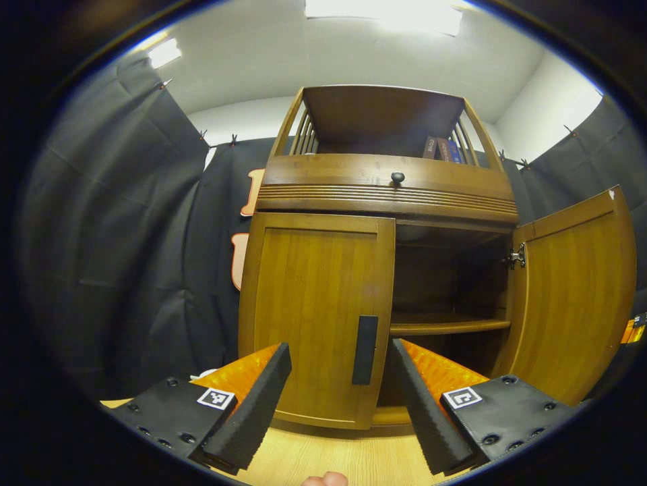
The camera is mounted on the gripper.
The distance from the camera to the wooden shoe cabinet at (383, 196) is 16 in.
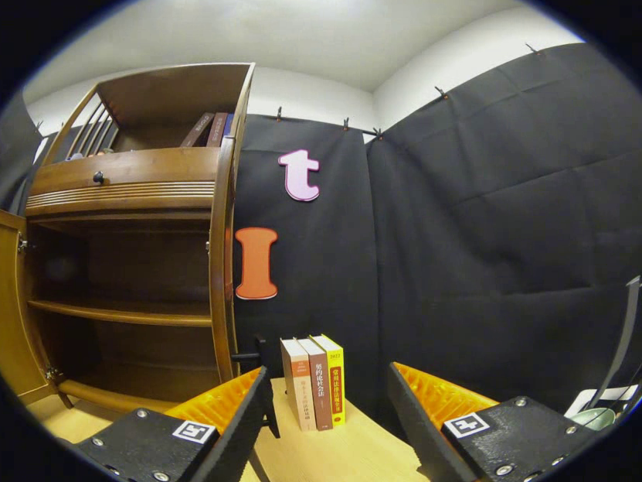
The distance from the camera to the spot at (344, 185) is 43 in.
